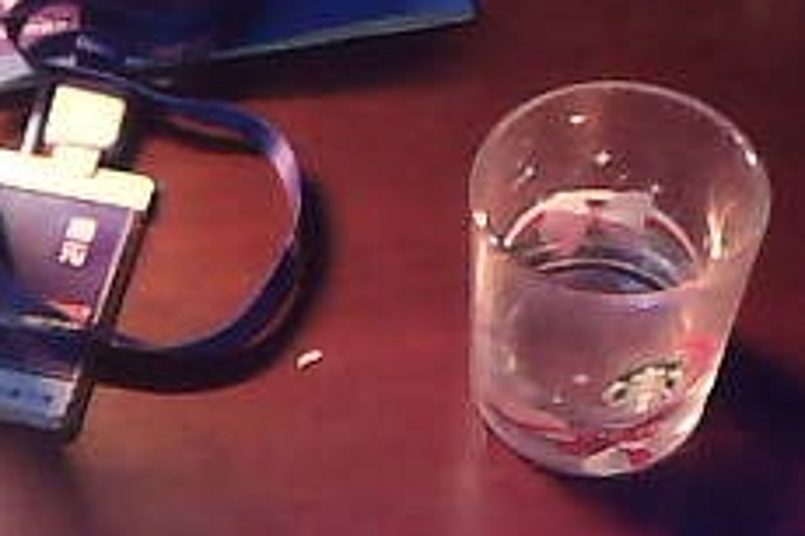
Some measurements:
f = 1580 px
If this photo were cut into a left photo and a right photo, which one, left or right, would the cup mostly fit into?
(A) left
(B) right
(B)
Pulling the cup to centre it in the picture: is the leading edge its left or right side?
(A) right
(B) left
(B)
